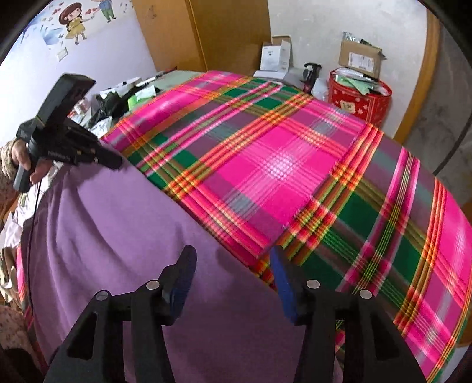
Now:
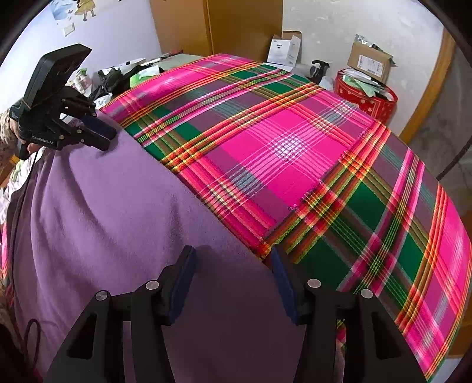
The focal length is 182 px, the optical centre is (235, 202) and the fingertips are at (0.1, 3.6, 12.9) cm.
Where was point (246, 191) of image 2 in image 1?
[243, 214]
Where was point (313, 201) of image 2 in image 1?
[304, 217]
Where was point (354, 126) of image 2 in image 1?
[345, 135]
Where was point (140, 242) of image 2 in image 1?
[152, 266]
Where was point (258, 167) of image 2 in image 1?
[252, 190]
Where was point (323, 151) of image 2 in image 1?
[314, 166]
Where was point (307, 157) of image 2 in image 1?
[298, 174]
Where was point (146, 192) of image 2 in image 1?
[153, 220]
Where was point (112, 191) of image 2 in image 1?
[122, 220]
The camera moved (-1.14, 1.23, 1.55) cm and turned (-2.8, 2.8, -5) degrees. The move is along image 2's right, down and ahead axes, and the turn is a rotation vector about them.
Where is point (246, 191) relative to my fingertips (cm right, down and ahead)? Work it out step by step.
In image 1: (243, 214)
Lens distortion: small
Corrected for the turn = (243, 214) rotated by (2.8, -2.8, 5) degrees = (233, 205)
Shift in y = 205 - 191 = 14 px
Pixels from centre = 205 - 202 = 3 px
Depth = (focal length × move down - pixels from centre × move ahead) / shift = (182 × 1.23 - 3 × 1.55) / 14 = (223.86 - 4.65) / 14 = 219.21 / 14 = 15.7 cm
Right of the camera = (x - centre x) × depth / focal length = (246 - 235) × 15.7 / 182 = 0.9 cm
Down from the camera = (y - centre y) × depth / focal length = (191 - 202) × 15.7 / 182 = -0.9 cm
Offset = (right, down, depth) - fingertips = (0.9, -0.9, 15.7) - (0.1, 3.6, 12.9) = (0.8, -4.5, 2.8) cm
Between the fingers? no
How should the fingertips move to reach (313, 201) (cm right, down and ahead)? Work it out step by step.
In image 1: (304, 217)
Lens distortion: small
Corrected for the turn = (304, 217) rotated by (2.8, -2.8, 5) degrees = (293, 213)
Shift in x = 293 - 313 = -20 px
Pixels from centre = 293 - 235 = 58 px
Depth = (focal length × move right - pixels from centre × move ahead) / shift = (182 × (-1.14) - 58 × 1.55) / (-20) = (-207.48 - 89.9) / (-20) = -297.38 / (-20) = 14.9 cm
Right of the camera ≈ 6.8 cm
Down from the camera ≈ -0.1 cm
Offset = (right, down, depth) - fingertips = (6.8, -0.1, 14.9) - (0.1, 3.6, 12.9) = (6.7, -3.7, 2.0) cm
Between the fingers? no
